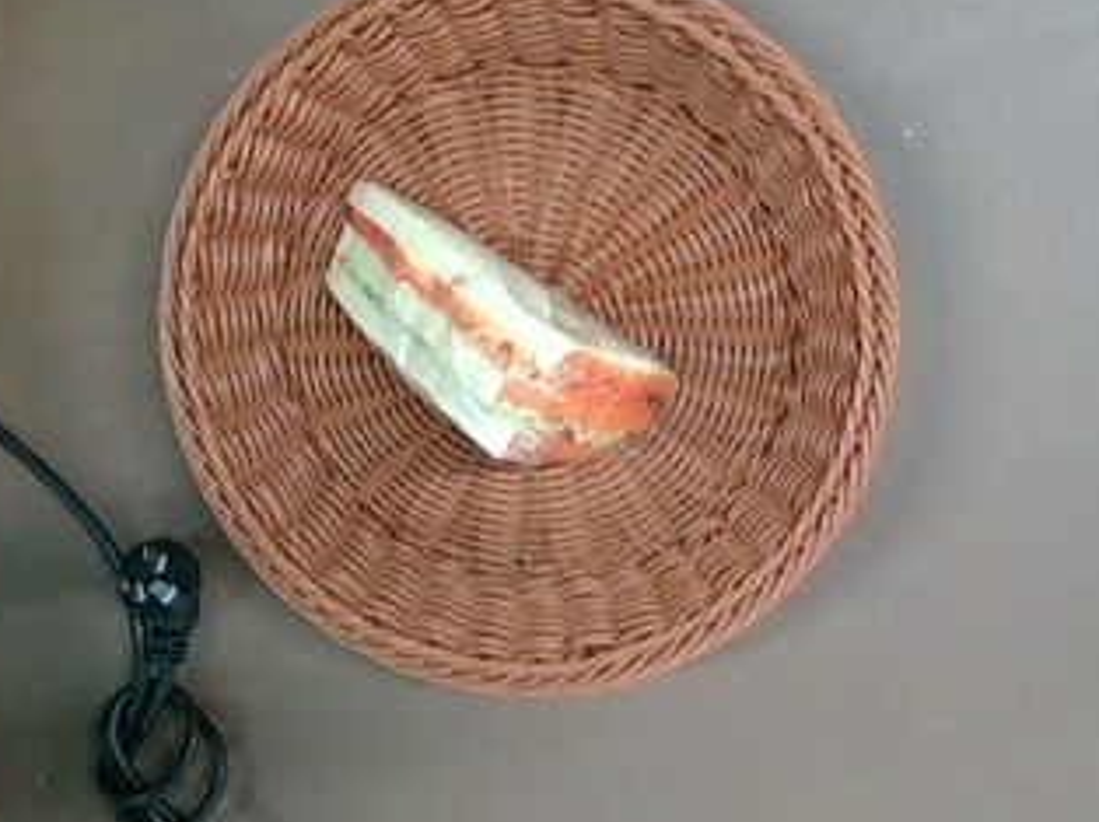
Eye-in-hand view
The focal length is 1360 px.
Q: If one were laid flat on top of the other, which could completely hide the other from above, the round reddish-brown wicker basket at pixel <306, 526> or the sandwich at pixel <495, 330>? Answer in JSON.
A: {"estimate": "the round reddish-brown wicker basket"}
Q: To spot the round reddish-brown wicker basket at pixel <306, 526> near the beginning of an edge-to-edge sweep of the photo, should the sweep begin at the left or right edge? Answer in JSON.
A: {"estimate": "left"}
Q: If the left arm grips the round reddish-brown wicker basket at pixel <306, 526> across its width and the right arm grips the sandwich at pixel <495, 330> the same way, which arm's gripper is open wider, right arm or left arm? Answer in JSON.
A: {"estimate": "left arm"}
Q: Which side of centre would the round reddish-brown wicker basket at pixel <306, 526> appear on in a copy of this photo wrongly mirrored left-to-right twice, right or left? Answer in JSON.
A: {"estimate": "left"}
